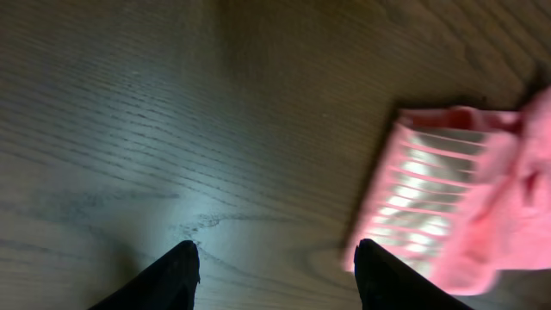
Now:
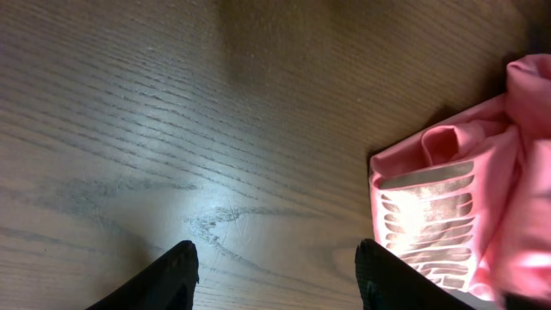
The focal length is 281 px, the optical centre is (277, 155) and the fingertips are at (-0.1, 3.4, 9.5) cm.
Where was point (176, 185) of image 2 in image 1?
[161, 195]
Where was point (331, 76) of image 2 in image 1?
[297, 95]
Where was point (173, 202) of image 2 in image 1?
[157, 211]
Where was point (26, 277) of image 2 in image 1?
[16, 286]
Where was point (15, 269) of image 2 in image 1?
[6, 279]
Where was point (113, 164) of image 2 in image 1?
[101, 177]
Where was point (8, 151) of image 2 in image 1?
[3, 167]
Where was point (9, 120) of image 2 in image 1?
[6, 138]
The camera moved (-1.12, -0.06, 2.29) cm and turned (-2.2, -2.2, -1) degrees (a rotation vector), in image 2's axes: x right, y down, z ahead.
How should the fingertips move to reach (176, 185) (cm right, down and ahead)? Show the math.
Match in image 1: (161, 195)
Lens distortion: small
Corrected for the turn = (161, 195) rotated by (2.2, 2.2, 1) degrees = (173, 182)
Parallax in x = 173 - 176 = -3 px, too small to triangulate
Depth ≈ 20.1 cm
Right of the camera = (x - centre x) * depth / focal length = (176 - 277) * 20.1 / 281 = -7.2 cm
Down from the camera = (y - centre y) * depth / focal length = (185 - 155) * 20.1 / 281 = 2.1 cm
From the fingertips = (right, down, depth) - fingertips = (-7.2, 2.1, 20.1) - (-0.1, 3.4, 9.5) = (-7.1, -1.3, 10.6) cm
Between the fingers? no
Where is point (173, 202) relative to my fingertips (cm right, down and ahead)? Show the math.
Match in image 1: (157, 211)
Lens distortion: small
Corrected for the turn = (157, 211) rotated by (2.2, 2.2, 1) degrees = (169, 197)
Parallax in y = 197 - 202 = -5 px, too small to triangulate
Depth ≈ 20.7 cm
Right of the camera = (x - centre x) * depth / focal length = (173 - 277) * 20.7 / 281 = -7.7 cm
Down from the camera = (y - centre y) * depth / focal length = (202 - 155) * 20.7 / 281 = 3.5 cm
From the fingertips = (right, down, depth) - fingertips = (-7.7, 3.5, 20.7) - (-0.1, 3.4, 9.5) = (-7.6, 0.1, 11.2) cm
Between the fingers? no
